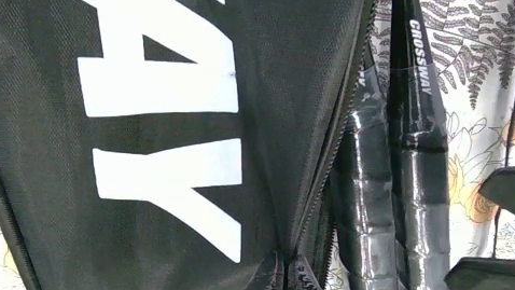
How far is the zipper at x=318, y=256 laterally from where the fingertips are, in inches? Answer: right: 0.6
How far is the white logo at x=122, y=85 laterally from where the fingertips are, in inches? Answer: left: 2.0
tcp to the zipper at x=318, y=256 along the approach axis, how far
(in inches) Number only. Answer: 0.9
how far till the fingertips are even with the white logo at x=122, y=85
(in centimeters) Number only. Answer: 3.2
